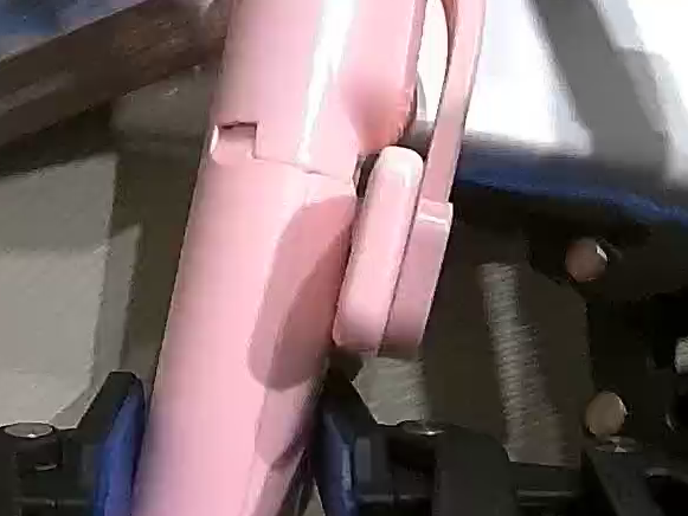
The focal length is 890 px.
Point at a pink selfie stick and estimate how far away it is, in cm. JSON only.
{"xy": [295, 265], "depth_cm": 13.0}
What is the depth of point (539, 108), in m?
0.18
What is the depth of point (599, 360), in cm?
13.5
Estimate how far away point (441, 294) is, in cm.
19.0
